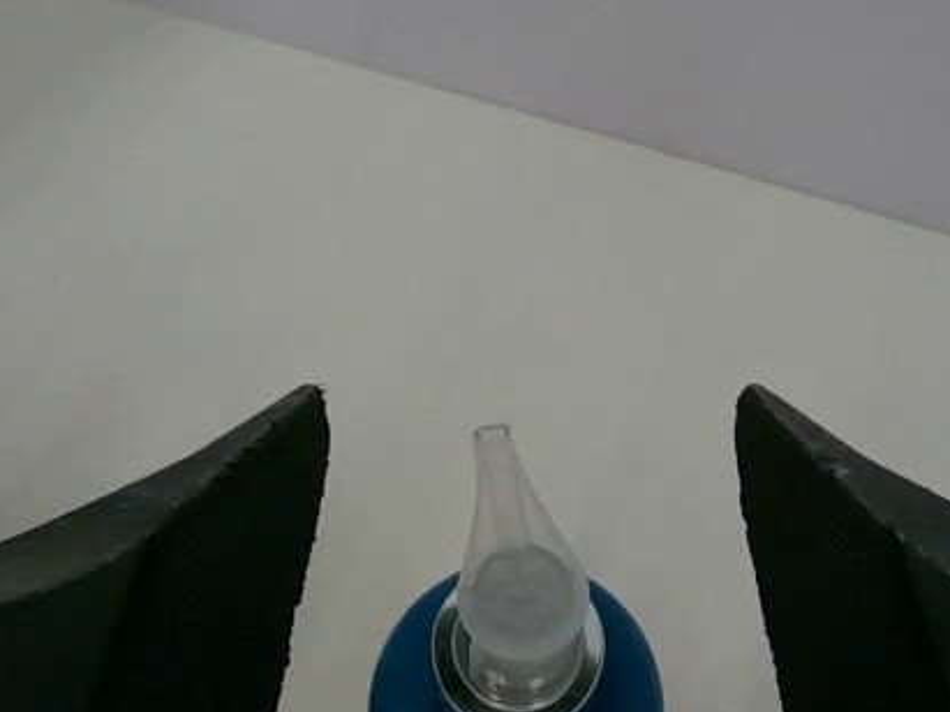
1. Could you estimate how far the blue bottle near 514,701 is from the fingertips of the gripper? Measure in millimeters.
Around 46 millimeters, I'd say.
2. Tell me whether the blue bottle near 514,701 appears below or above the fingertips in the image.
The blue bottle near 514,701 appears below the fingertips in the image.
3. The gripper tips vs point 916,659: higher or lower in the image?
In the image, the gripper tips appear higher than point 916,659.
